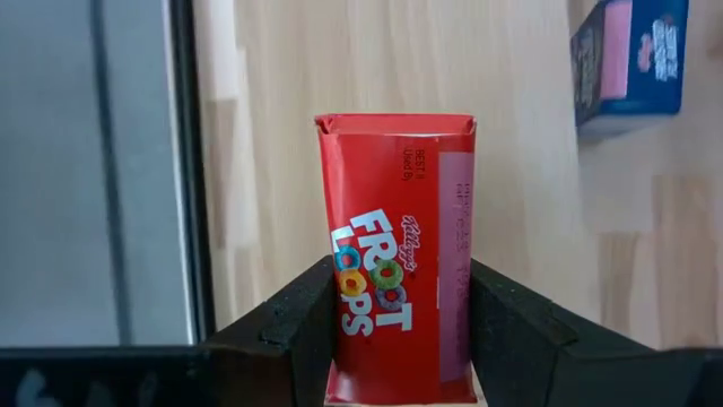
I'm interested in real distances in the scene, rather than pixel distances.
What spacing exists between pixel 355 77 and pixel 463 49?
6.6 cm

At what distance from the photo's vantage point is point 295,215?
0.240 meters

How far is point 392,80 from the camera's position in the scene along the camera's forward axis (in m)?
0.220

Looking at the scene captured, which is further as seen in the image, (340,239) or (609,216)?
(609,216)

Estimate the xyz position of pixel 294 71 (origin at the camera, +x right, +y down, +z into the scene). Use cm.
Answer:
(-4.6, -8.7, 23.6)

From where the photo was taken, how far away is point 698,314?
30.4 centimetres

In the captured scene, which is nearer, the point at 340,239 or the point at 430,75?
the point at 340,239

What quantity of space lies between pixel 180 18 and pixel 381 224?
0.444m

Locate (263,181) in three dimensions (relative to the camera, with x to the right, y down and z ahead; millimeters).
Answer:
(-68, -17, 245)

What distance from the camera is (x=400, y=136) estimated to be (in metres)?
0.086

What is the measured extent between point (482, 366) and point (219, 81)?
42.4 cm

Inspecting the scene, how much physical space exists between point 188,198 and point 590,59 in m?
0.406

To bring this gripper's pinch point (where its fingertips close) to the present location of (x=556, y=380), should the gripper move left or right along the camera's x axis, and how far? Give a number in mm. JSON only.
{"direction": "right", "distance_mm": 20}

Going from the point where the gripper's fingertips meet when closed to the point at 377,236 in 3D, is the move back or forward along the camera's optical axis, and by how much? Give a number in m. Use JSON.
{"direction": "back", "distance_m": 0.023}

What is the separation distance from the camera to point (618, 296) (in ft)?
1.048

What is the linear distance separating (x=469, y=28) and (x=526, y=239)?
0.123 metres

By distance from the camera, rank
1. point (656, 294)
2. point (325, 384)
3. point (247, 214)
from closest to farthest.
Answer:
point (325, 384) → point (656, 294) → point (247, 214)

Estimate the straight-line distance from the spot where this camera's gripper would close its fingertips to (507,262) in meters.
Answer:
0.121

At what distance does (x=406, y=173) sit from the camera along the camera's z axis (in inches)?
3.39

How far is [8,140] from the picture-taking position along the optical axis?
0.514m

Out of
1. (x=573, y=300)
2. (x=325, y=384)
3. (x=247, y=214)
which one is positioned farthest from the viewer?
(x=247, y=214)

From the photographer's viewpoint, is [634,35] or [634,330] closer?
[634,35]

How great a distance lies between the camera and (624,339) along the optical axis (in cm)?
6.1

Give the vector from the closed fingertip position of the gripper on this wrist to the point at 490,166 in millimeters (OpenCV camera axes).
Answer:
(61, -42, 98)

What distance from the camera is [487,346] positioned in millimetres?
82

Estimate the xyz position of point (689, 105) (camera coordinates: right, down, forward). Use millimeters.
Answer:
(268, -84, 299)

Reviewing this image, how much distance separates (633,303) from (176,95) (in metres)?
0.509
